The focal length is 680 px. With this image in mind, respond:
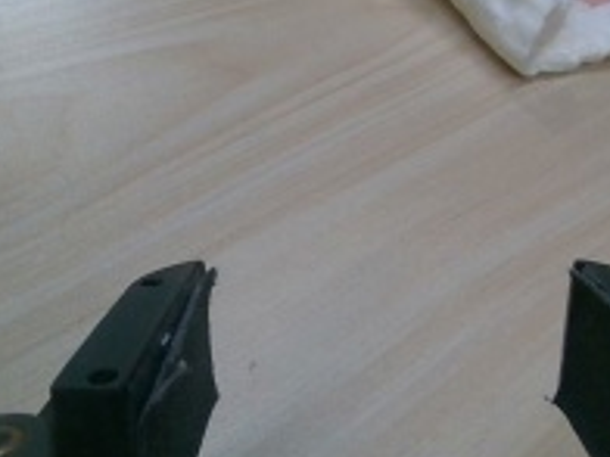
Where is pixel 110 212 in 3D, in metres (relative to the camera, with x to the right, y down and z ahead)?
(-0.048, -0.004, 0.171)

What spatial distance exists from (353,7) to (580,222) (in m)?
0.108

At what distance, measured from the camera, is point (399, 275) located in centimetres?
17.7

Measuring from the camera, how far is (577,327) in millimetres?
94

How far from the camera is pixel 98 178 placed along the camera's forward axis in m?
0.176

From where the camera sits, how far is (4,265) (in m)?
0.156

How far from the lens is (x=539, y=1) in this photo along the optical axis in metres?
0.238

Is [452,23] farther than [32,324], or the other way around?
[452,23]

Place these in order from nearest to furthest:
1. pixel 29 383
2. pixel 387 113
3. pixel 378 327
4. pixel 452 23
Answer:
pixel 29 383
pixel 378 327
pixel 387 113
pixel 452 23

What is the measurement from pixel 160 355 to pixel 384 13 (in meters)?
0.194

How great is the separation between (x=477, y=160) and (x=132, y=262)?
10.9cm

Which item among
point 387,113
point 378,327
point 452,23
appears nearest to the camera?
point 378,327

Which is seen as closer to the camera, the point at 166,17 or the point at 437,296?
the point at 437,296

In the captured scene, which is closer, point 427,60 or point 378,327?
point 378,327

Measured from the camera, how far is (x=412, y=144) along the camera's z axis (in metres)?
0.207

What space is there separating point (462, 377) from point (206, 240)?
2.83 inches

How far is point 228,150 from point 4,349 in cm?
7.9

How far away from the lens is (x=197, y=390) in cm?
9.4

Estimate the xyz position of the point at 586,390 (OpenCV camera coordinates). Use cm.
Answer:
(3.9, 2.2, 9.1)

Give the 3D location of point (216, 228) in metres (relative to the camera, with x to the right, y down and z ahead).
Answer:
(-0.023, 0.000, 0.174)

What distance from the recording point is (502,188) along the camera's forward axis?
20.4 cm

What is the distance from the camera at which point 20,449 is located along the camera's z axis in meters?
0.065

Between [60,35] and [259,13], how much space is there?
0.064 m
